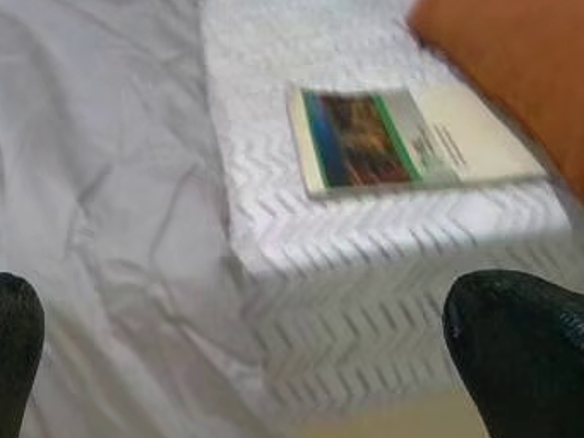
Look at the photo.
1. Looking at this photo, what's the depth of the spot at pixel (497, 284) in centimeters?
9.6cm or so.
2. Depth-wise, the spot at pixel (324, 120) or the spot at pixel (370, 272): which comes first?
The spot at pixel (370, 272) is nearer the lens.
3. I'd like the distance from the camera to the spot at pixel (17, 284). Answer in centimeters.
I'd estimate 9.1cm.
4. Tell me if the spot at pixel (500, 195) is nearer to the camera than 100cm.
yes
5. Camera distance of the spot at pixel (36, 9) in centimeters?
Roughly 108.4cm.
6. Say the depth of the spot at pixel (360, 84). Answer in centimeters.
About 84.9cm from the camera.
